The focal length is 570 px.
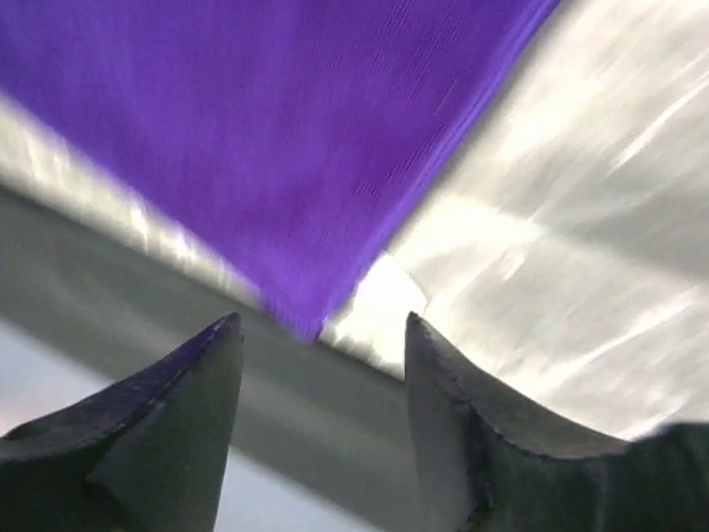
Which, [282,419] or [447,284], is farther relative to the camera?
[282,419]

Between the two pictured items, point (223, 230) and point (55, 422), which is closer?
point (55, 422)

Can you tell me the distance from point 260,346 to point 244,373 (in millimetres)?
27

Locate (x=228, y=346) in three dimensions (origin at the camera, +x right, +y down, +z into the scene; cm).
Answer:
(-2.9, 1.8, 12.8)

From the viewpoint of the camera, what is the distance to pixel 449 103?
17.7 centimetres

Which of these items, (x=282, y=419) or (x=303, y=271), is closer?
(x=303, y=271)

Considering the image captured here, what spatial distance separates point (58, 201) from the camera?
0.29 metres

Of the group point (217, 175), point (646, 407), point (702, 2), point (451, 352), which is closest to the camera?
point (451, 352)

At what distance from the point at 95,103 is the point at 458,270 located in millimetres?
173

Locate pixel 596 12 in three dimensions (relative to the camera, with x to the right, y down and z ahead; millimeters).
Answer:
(64, -67, 149)

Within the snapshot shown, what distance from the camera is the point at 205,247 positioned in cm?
26.4

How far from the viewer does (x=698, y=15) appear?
14.1 cm

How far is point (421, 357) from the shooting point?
4.61 inches

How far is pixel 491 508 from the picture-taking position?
62 millimetres

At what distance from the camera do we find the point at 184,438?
0.311 feet

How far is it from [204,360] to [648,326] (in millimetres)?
152

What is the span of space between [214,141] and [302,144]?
4.1 centimetres

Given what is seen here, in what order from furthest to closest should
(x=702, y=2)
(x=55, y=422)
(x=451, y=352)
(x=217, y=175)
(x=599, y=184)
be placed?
(x=217, y=175), (x=599, y=184), (x=702, y=2), (x=451, y=352), (x=55, y=422)

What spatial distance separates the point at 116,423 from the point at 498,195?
14.4 centimetres

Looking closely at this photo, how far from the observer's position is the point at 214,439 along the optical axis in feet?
0.38

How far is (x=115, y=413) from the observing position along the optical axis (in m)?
0.08

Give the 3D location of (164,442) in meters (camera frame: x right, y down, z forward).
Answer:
(-0.029, 0.027, 0.085)

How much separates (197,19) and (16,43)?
0.11 meters
